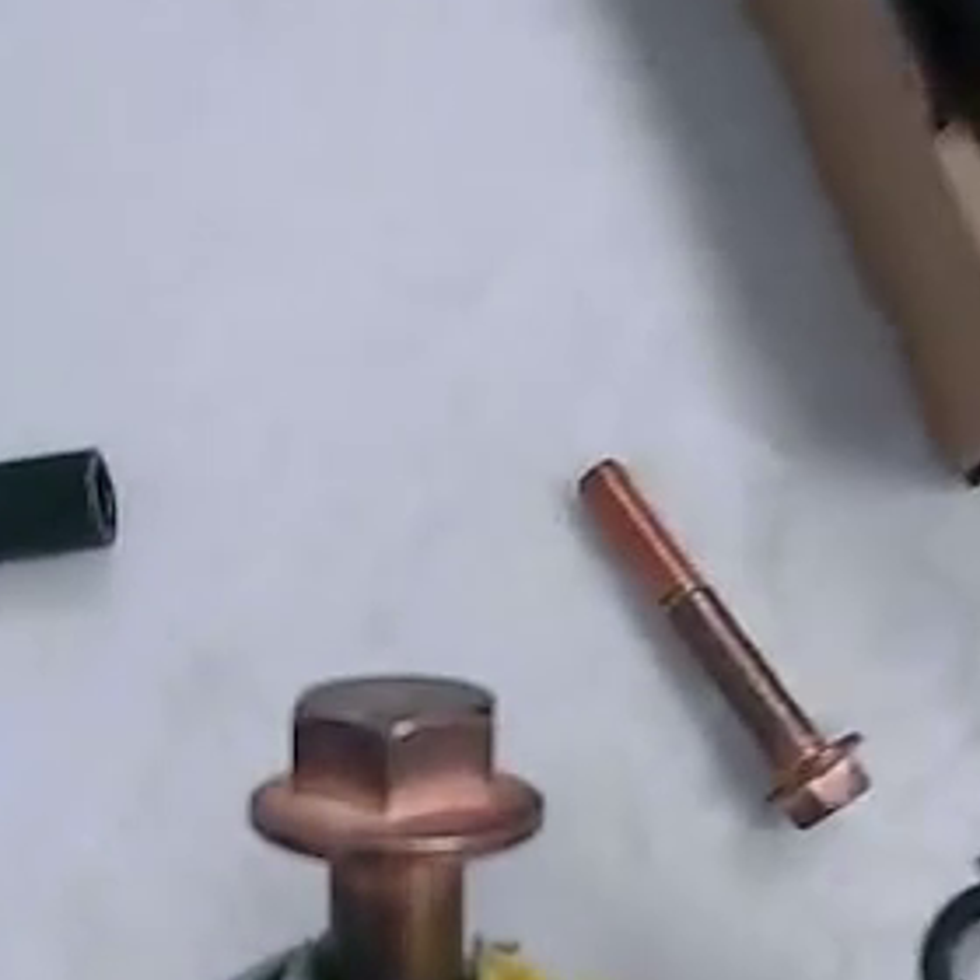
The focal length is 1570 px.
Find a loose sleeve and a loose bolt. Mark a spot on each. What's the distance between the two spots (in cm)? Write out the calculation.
Loose sleeve: at (12, 509), depth ≈ 26.7 cm
Loose bolt: at (719, 642), depth ≈ 26.7 cm
Gap in the image plane ≈ 12.2 cm
Depth gap = 26.7 - 26.7 = 0.0 cm
Total distance = √(gap in the image plane² + depth gap²) = √(12.2² + 0.0²) = 12.2 cm
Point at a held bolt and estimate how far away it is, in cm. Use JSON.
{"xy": [393, 803], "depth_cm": 10.9}
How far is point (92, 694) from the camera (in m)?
0.279
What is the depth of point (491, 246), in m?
0.283
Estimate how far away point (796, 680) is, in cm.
27.5
